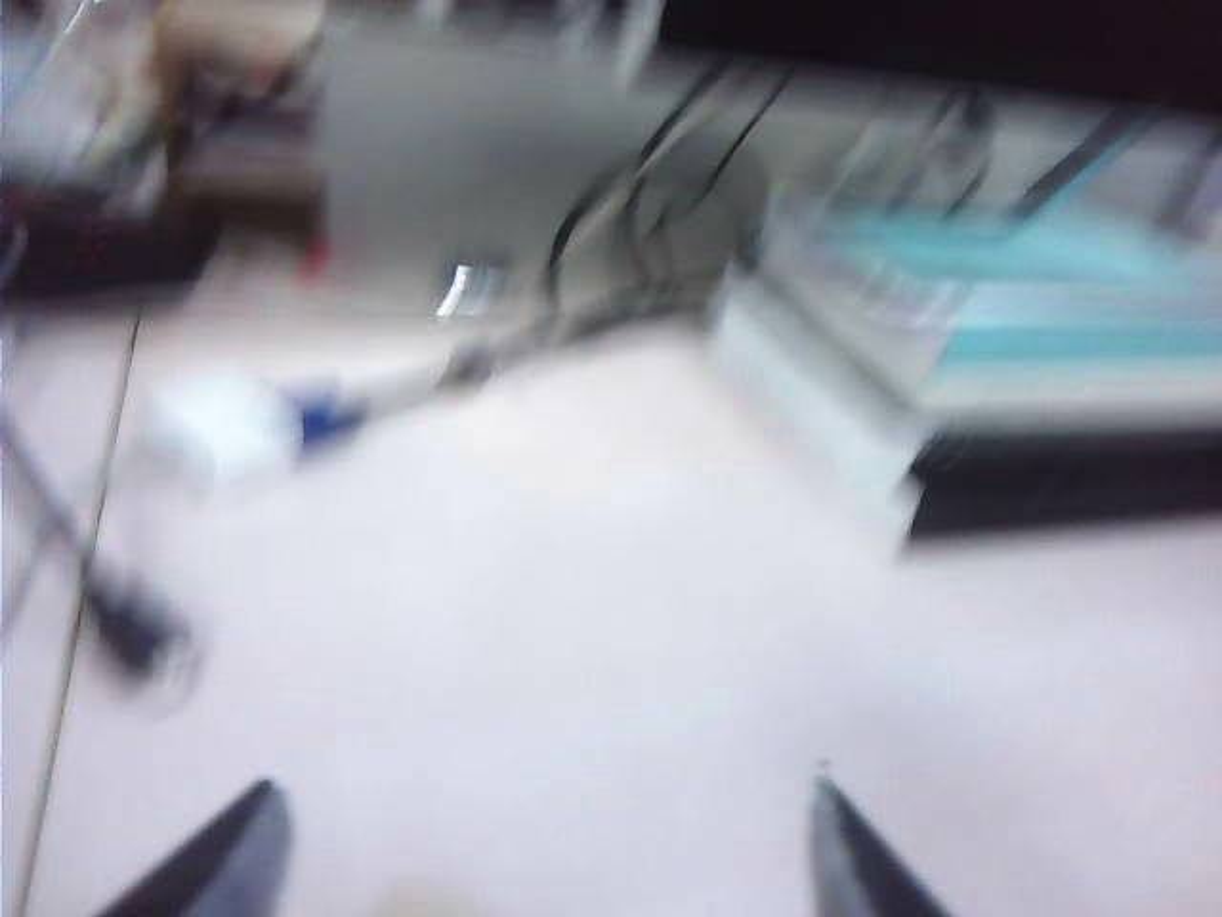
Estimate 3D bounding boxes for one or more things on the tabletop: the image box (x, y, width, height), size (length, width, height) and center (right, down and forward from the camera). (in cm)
black cable connector: [84, 577, 105, 101], [4.4, 2.4, 1.8], [-15.0, 5.2, 27.9] cm

